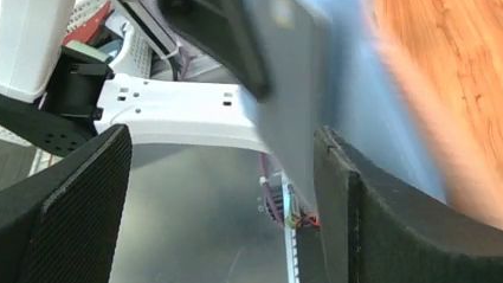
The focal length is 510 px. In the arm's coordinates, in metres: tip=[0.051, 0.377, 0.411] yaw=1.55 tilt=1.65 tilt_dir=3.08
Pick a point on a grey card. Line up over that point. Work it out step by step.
Grey card: pixel (288, 57)
Where the gripper would land: below the picture
Offset right in the picture ≈ 0.019 m
Offset up in the picture ≈ 0.035 m
Picture right, in the arm's axes = (cos(yaw), sin(yaw)) = (cos(1.55), sin(1.55)) = (0.021, 1.000)
Picture up, in the arm's axes = (-sin(yaw), cos(yaw)) = (-1.000, 0.021)
Move = offset right × picture right + offset up × picture up = 0.019 × (0.021, 1.000) + 0.035 × (-1.000, 0.021) = (-0.035, 0.020) m
Target = tip + move = (0.051, 0.377) + (-0.035, 0.020) = (0.016, 0.397) m
Length of the move = √((-0.035)² + 0.020²) = 0.040 m
Lined up before moving (within 0.02 m)? 0.040 ≥ 0.02, so no
